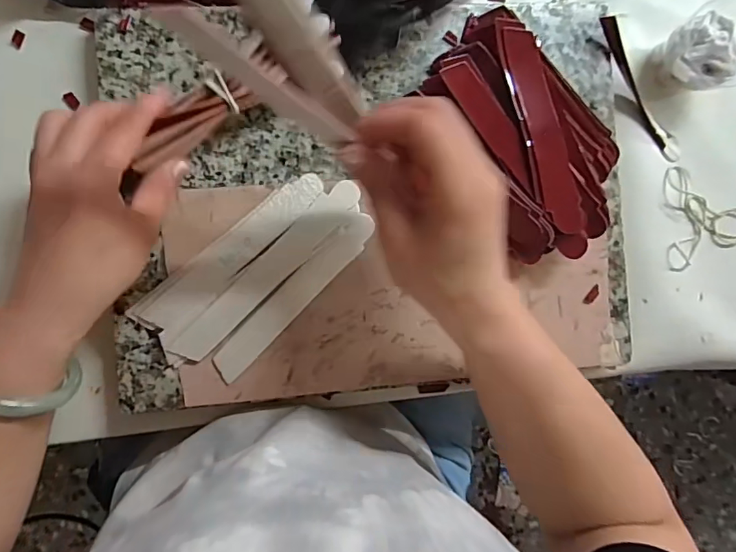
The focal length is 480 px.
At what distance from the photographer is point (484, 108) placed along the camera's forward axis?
1.066ft

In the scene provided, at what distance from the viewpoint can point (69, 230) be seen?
0.23 m

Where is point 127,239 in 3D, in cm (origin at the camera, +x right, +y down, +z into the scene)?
(-13.5, -2.1, 25.7)

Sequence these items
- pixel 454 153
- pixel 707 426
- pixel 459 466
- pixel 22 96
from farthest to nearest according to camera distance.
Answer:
pixel 707 426 → pixel 459 466 → pixel 22 96 → pixel 454 153

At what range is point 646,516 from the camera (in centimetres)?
31.6

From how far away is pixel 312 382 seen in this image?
13.62 inches

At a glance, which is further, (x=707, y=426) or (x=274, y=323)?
(x=707, y=426)

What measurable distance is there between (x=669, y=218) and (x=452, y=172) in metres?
0.28

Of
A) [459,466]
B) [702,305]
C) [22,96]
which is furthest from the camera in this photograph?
[459,466]

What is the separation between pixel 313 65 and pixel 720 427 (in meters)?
1.42

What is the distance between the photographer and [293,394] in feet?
1.13

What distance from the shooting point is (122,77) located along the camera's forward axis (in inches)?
12.06

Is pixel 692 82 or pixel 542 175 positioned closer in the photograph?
pixel 542 175

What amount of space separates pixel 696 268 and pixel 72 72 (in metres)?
0.51

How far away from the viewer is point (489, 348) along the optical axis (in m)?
0.26

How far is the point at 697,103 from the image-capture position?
416 mm

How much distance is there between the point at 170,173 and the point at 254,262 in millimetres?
80

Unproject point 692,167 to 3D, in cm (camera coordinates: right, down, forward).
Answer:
(27.0, -9.2, 41.8)

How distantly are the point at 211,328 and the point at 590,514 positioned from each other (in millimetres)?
263

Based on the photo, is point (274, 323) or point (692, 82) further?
point (692, 82)

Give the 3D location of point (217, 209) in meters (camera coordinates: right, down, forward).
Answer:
(-0.105, -0.047, 0.323)

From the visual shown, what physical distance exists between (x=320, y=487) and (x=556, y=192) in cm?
23.9

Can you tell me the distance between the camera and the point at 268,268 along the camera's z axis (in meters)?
0.33
